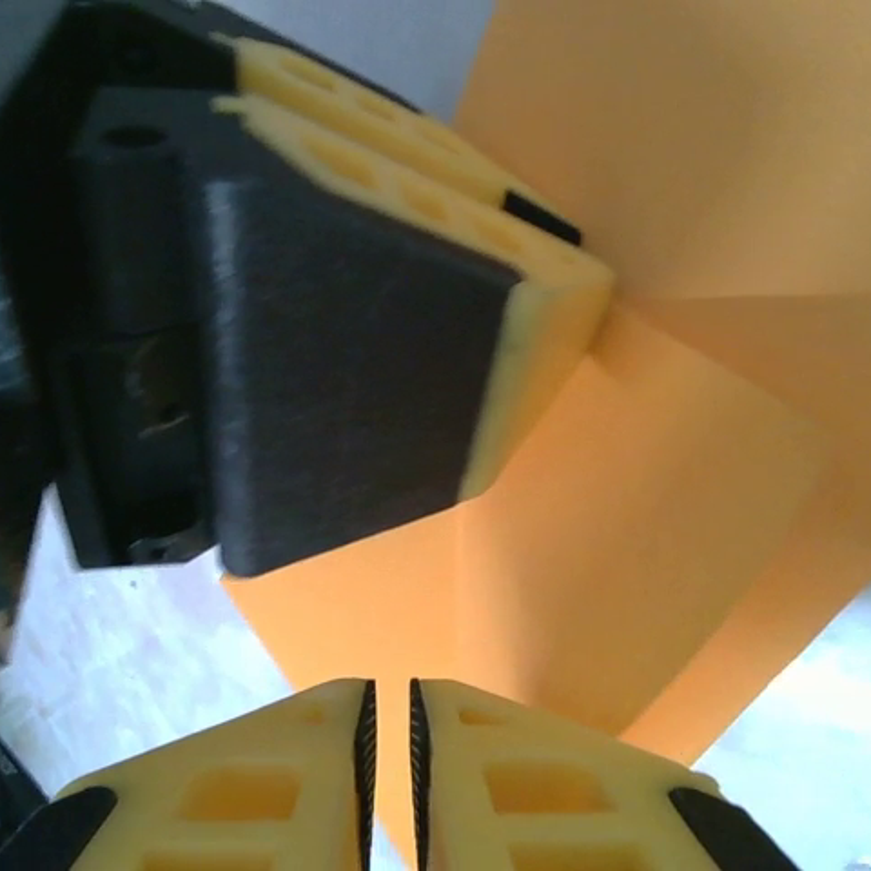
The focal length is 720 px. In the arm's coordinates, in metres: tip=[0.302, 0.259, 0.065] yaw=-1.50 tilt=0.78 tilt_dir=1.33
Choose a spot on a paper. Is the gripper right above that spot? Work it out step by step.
Paper: pixel (663, 527)
Spot straight below the gripper: (599, 581)
Offset right in the picture ~ 0.011 m
Offset up in the picture ~ 0.013 m
Picture right, in the arm's axes = (cos(yaw), sin(yaw)) = (cos(-1.50), sin(-1.50)) = (0.071, -0.997)
Picture up, in the arm's axes = (-sin(yaw), cos(yaw)) = (0.997, 0.071)
Move = offset right * picture right + offset up * picture up = 0.011 * (0.071, -0.997) + 0.013 * (0.997, 0.071) = (0.014, -0.010) m
Target = tip + move = (0.302, 0.259) + (0.014, -0.010) = (0.316, 0.249) m
Length of the move = sqrt(0.014**2 + (-0.010)**2) = 0.017 m
Lined up (within 0.02 m)? 0.017 < 0.02, so yes
